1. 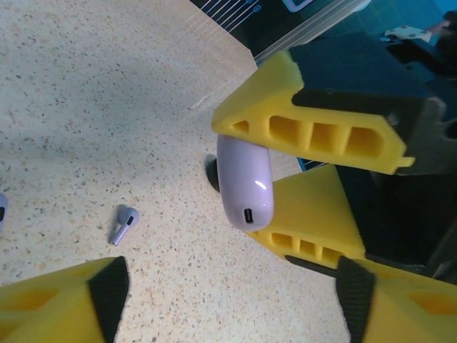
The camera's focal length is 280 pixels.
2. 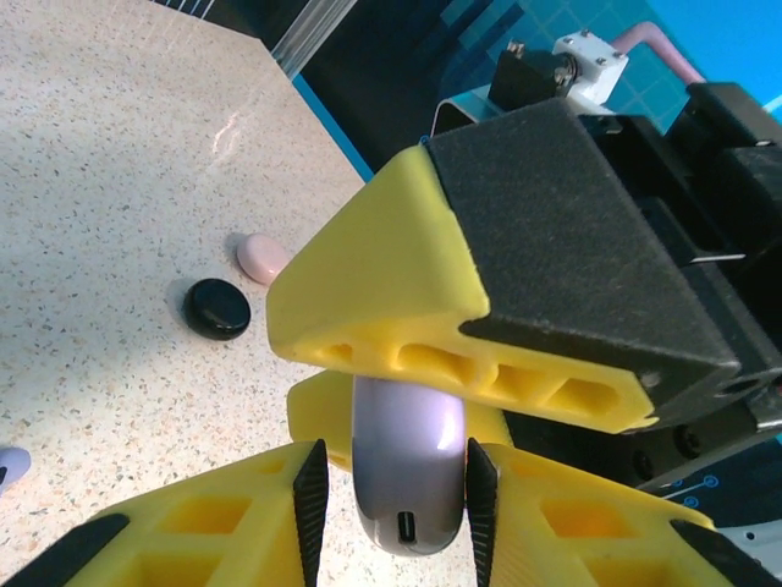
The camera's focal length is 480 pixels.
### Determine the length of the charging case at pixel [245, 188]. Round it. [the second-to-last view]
roughly 4 cm

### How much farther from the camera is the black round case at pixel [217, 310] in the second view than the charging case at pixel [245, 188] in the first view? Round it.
23 cm

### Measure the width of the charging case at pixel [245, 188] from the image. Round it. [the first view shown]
roughly 2 cm

